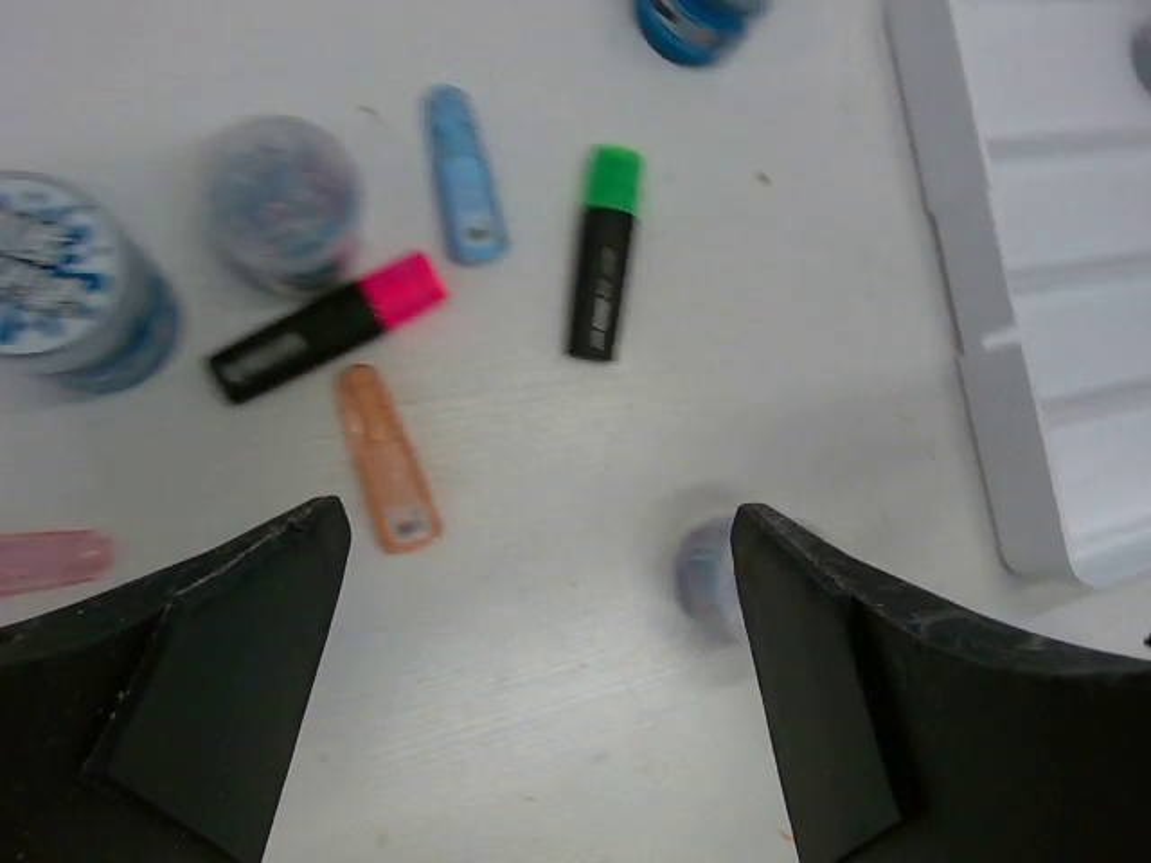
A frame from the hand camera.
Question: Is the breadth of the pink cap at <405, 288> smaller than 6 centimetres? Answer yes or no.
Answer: yes

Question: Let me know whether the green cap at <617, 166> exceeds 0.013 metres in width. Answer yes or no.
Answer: yes

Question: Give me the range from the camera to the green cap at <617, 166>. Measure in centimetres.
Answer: 34.3 centimetres

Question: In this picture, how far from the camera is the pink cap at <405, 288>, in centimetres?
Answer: 31.1 centimetres

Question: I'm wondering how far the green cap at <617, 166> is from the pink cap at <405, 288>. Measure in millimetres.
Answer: 121 millimetres

